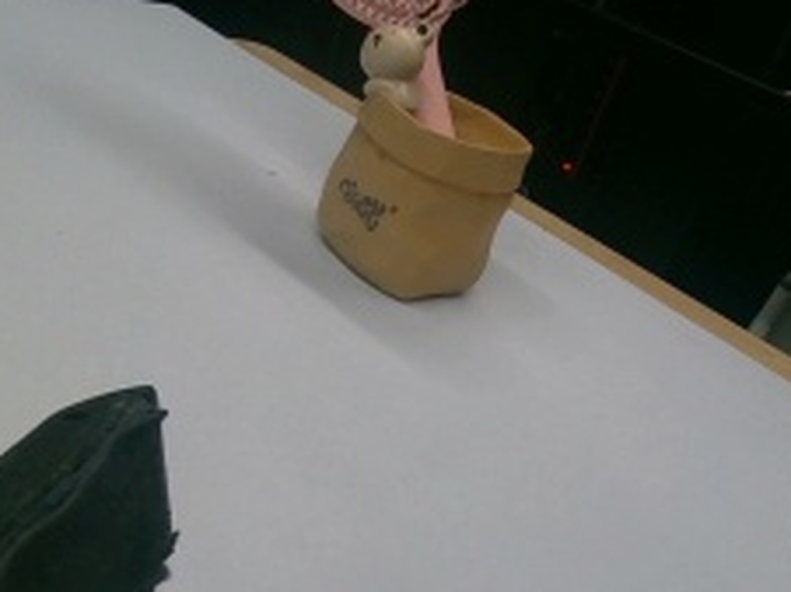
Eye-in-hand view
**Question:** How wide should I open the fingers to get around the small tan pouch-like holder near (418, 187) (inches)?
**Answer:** Roughly 3.0 in.

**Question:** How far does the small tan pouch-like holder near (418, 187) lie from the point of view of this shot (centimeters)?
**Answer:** I'd say 31.5 cm.

